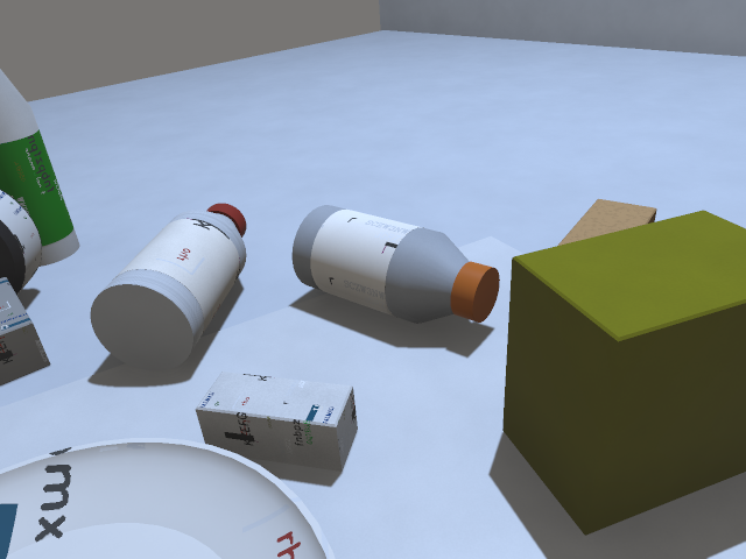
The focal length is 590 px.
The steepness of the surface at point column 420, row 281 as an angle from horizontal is 67 degrees.
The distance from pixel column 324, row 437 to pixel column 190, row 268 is 0.130 m.
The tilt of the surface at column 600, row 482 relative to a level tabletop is 90 degrees.
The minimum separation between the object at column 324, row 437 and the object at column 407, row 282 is 0.071 m.
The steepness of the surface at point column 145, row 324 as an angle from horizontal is 90 degrees.
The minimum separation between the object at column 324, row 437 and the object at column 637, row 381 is 0.064 m.
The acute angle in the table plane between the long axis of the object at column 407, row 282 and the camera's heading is 51 degrees.
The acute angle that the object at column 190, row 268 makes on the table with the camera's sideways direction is 83 degrees.
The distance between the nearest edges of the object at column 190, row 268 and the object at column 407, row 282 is 0.035 m.
